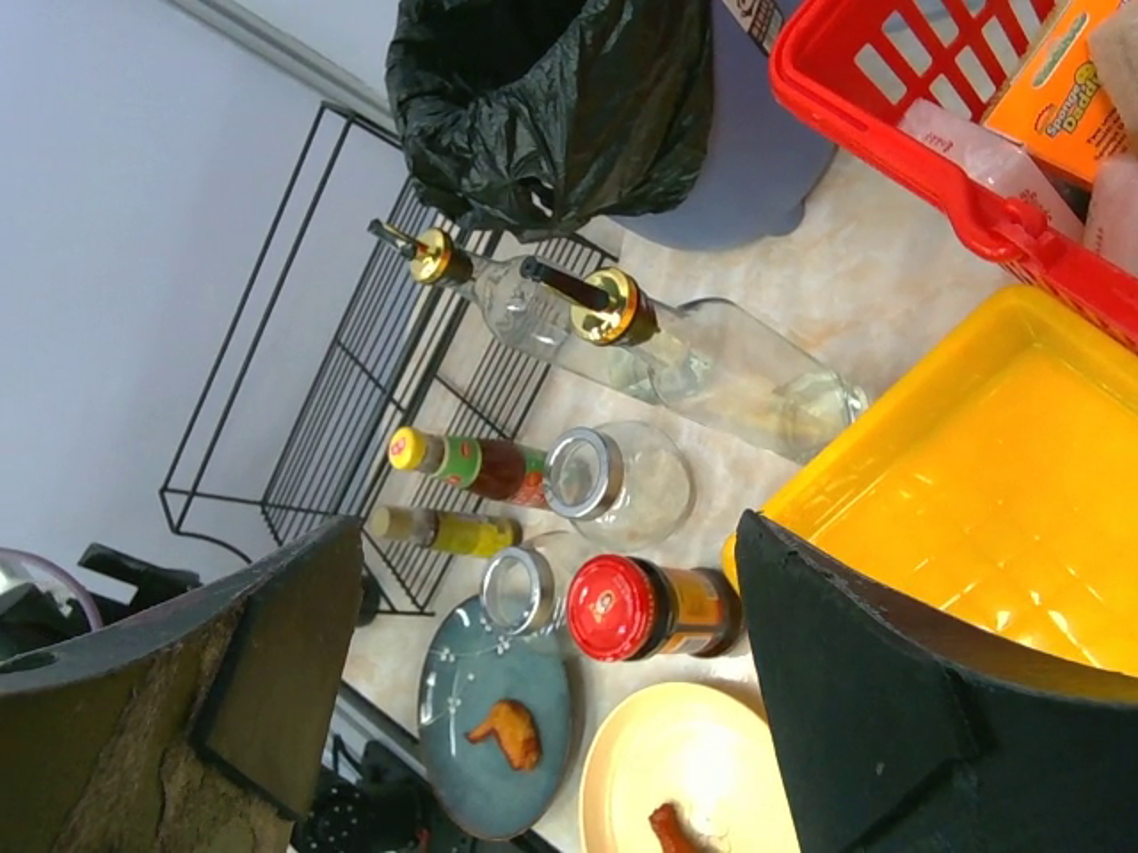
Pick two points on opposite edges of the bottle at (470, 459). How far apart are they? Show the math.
True span ≈ 4.2 cm
Opposite edges: (465, 488), (475, 438)
Span in the image = √((475 − 465)² + (488 − 438)²) = 51 px
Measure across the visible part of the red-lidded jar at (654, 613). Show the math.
True span ≈ 5.3 cm
Opposite edges: (654, 566), (654, 653)
Span in the image = 653 − 566 = 87 px
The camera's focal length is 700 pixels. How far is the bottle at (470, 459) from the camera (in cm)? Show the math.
Distance = focal length × true span ÷ span in the image = 700 × 4.2 ÷ 51 = 57.6 cm
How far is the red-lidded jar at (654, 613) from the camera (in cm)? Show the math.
Distance = focal length × true span ÷ span in the image = 700 × 5.3 ÷ 87 = 42.6 cm
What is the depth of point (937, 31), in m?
0.322
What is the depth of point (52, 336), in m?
0.702
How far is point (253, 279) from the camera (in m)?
0.831
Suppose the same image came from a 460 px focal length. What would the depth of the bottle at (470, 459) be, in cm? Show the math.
Distance = focal length × true span ÷ span in the image = 460 × 4.2 ÷ 51 = 37.9 cm
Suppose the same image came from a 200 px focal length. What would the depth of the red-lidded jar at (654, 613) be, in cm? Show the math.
Distance = focal length × true span ÷ span in the image = 200 × 5.3 ÷ 87 = 12.2 cm
